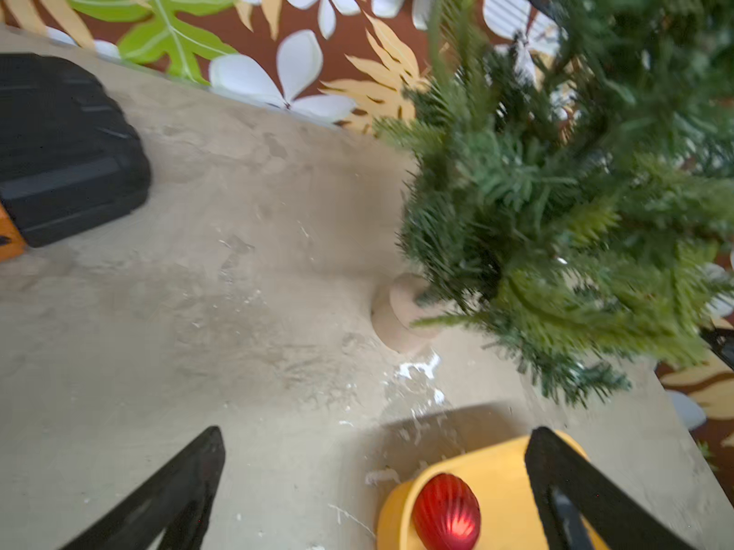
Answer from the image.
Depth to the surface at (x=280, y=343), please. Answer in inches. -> Around 12.2 in.
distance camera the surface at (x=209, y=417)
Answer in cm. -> Around 25.7 cm.
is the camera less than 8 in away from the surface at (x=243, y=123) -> No.
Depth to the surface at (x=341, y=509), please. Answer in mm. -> Around 264 mm.
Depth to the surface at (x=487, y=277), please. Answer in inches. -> Around 7.5 in.
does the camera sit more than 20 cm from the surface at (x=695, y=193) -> No.
